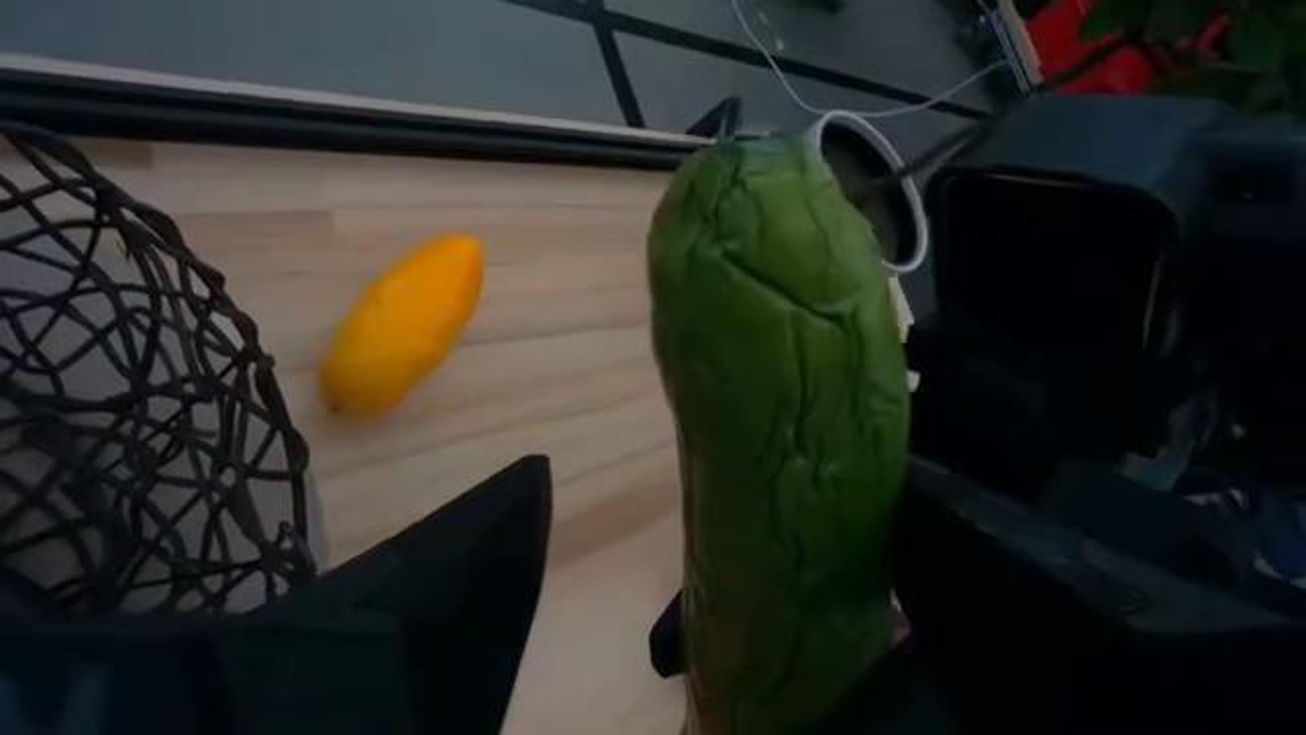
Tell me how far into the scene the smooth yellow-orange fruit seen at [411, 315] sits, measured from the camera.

around 12.9 inches

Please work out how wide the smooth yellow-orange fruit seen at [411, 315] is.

around 2.0 inches

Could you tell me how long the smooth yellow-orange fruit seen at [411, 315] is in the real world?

around 4.4 inches

